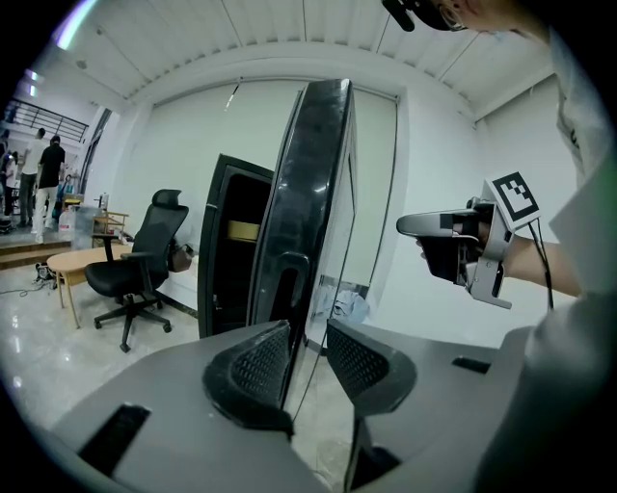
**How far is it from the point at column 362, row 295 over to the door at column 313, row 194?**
Approximately 132.8 cm.

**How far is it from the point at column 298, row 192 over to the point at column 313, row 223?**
Approximately 2.2 cm.

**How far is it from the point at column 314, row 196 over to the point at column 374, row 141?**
Approximately 147.7 cm.

